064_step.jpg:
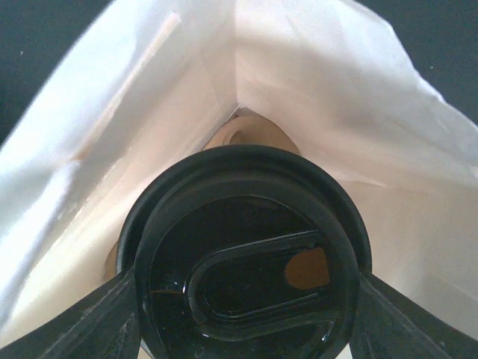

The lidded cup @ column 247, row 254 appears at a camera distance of 8.8 cm.
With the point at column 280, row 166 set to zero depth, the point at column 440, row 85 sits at 21.4 cm.
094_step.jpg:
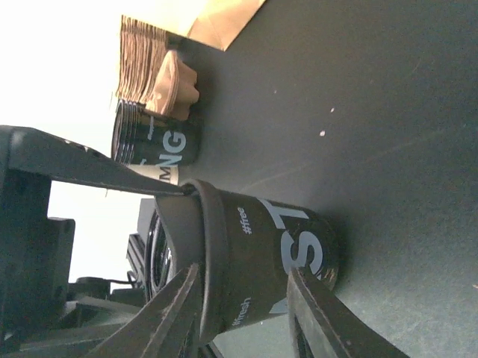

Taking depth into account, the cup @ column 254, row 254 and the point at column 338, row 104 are 12.3 cm apart.
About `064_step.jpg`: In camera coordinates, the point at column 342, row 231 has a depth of 8.6 cm.
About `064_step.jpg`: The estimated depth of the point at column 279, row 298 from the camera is 9.0 cm.
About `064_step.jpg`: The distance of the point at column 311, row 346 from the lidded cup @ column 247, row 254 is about 3.6 cm.
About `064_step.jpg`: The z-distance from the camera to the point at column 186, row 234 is 8.7 cm.
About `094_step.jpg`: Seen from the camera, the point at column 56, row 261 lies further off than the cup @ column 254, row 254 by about 3.7 cm.
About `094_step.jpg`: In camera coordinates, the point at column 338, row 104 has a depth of 19.9 cm.
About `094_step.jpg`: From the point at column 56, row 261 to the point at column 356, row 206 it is 18.3 cm.
